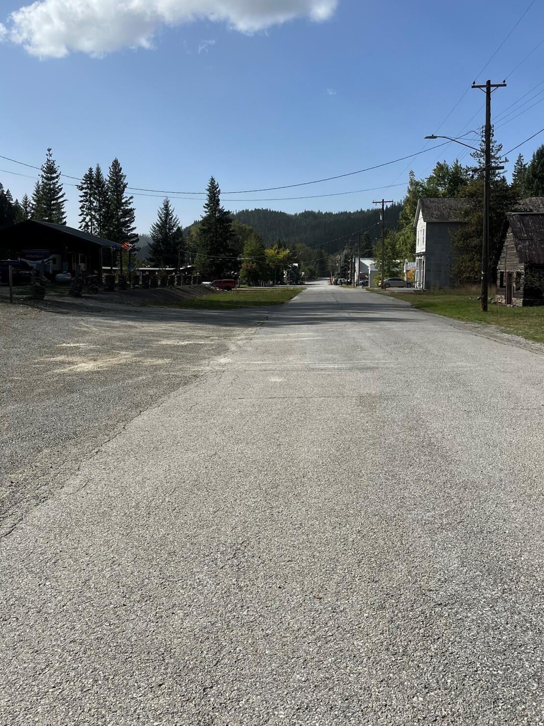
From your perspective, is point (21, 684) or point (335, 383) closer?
point (21, 684)

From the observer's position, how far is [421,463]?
588cm

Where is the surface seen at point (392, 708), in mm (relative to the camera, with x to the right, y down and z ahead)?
(454, 1302, 2514)

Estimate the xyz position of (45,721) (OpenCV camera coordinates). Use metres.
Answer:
(-0.85, 1.34, 2.47)

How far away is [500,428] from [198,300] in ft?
123

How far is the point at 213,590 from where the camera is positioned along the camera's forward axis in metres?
3.49

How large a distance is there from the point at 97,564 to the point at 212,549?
0.69 metres

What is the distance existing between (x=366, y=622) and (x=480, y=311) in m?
31.3

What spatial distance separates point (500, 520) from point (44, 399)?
6.90m

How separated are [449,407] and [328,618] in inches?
221

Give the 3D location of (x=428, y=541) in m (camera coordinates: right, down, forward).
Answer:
(0.97, 1.11, 4.12)

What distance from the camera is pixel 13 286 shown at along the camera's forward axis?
32807mm

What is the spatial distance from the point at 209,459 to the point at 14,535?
84.1 inches

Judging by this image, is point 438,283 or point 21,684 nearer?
point 21,684

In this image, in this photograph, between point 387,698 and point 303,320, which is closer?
point 387,698

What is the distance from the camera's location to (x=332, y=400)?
908 centimetres

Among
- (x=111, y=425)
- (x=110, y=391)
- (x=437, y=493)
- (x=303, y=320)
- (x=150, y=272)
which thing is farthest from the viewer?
(x=150, y=272)

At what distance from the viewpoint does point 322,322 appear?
2603cm

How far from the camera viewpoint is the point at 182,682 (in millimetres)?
2683

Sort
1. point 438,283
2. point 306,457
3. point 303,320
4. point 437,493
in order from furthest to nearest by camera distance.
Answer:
point 438,283
point 303,320
point 306,457
point 437,493

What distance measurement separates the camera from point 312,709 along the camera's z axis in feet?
8.25

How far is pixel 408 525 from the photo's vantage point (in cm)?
439

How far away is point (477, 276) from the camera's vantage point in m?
58.9
